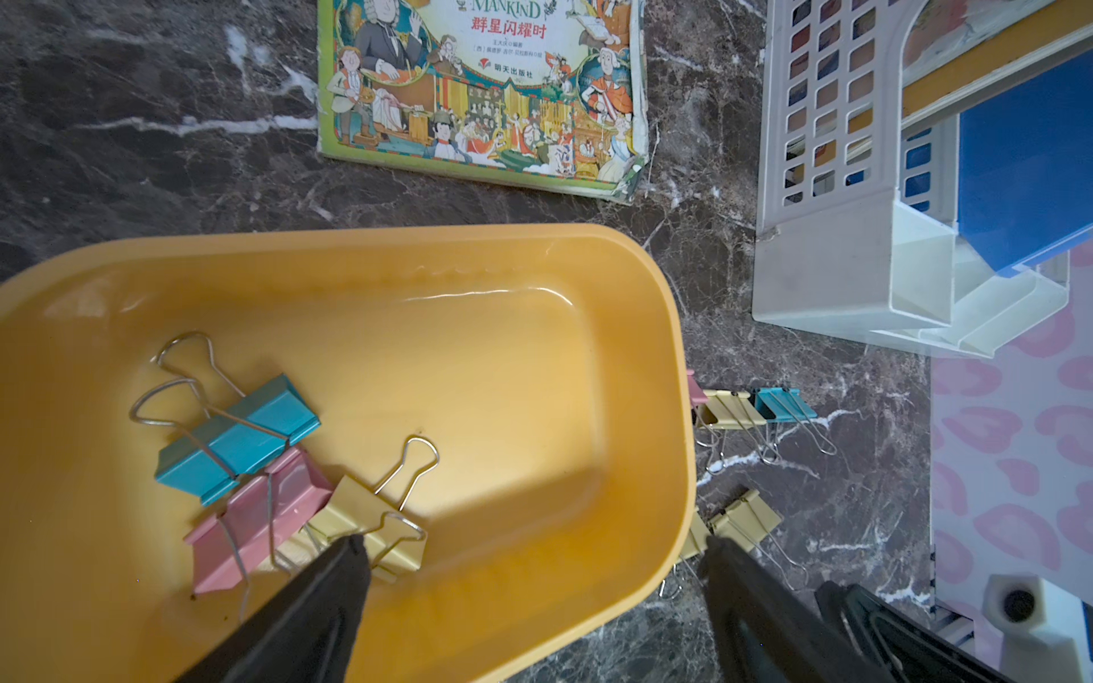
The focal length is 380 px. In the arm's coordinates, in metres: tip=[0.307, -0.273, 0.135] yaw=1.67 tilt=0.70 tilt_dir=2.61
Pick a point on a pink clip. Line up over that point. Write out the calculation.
Pink clip: pixel (301, 487)
Going straight down, the gripper lands at: (435, 461)
Offset right in the image ≈ -0.057 m
Offset up in the image ≈ -0.001 m
Image right, in the arm's axes = (cos(yaw), sin(yaw)) = (cos(1.67), sin(1.67)) = (-0.099, 0.995)
Image up, in the arm's axes = (-sin(yaw), cos(yaw)) = (-0.995, -0.099)
Move = offset right × image right + offset up × image up = -0.057 × (-0.099, 0.995) + (-0.001) × (-0.995, -0.099) = (0.007, -0.057) m
Target = tip + move = (0.307, -0.273) + (0.007, -0.057) = (0.314, -0.330) m
Distance to move = √(0.007² + (-0.057)²) = 0.057 m
Already lined up (within 0.02 m)? 0.057 ≥ 0.02, so no
